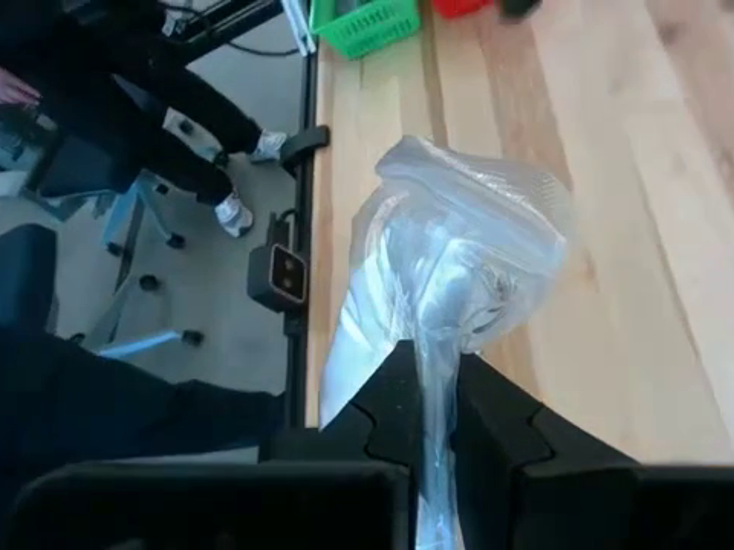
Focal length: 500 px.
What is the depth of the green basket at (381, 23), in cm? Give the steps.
Real size ≈ 10.6 cm
Opposite edges: (312, 29), (416, 29)
Size in the image = 416 − 312 = 104 px
Depth = focal length × real size ÷ size in the image = 500 × 10.6 ÷ 104 = 51.0 cm
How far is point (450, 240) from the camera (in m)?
0.12
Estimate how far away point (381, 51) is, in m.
0.53
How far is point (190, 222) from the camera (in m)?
1.91
